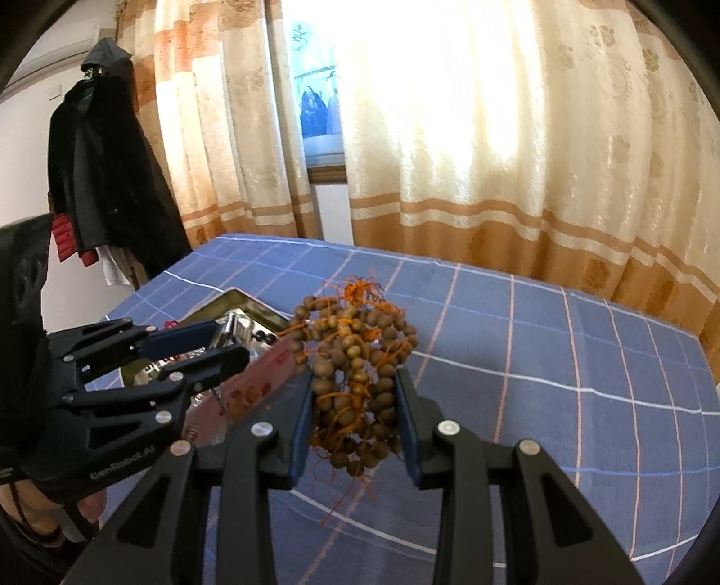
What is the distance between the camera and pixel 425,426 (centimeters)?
7.9 cm.
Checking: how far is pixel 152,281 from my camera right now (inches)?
20.5 in.
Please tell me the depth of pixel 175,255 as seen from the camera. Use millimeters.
1033 mm.
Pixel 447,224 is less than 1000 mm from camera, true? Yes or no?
Yes.
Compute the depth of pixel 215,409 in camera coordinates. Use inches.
8.5 in.
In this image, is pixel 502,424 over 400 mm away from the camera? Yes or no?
No.
